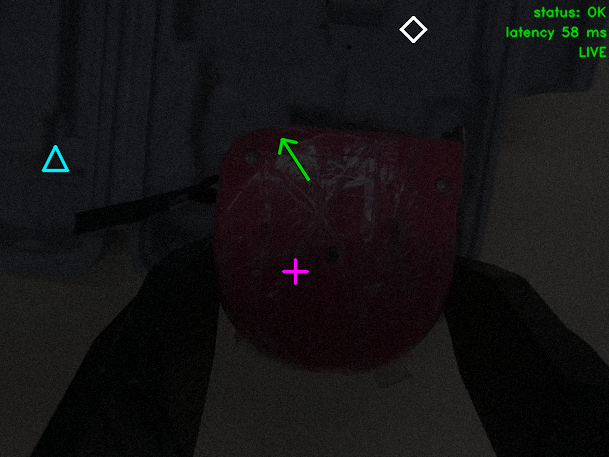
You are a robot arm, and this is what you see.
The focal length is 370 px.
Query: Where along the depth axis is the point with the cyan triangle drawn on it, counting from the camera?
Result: 0.127 m
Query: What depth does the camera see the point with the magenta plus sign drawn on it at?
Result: 0.082 m
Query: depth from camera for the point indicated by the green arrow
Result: 0.085 m
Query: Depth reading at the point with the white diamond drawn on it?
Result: 0.126 m
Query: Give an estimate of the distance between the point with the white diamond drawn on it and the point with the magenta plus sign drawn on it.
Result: 0.098 m
